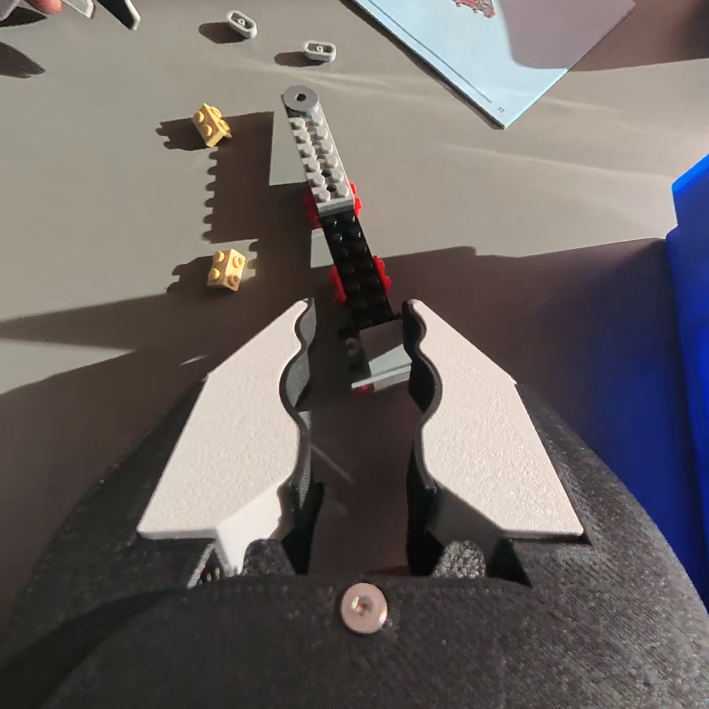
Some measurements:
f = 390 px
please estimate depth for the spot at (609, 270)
0.178 metres
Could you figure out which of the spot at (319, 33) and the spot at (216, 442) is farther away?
the spot at (319, 33)
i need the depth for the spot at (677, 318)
0.172 metres
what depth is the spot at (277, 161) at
0.179 metres
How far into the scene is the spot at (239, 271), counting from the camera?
0.164 metres
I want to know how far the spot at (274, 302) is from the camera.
0.165 metres
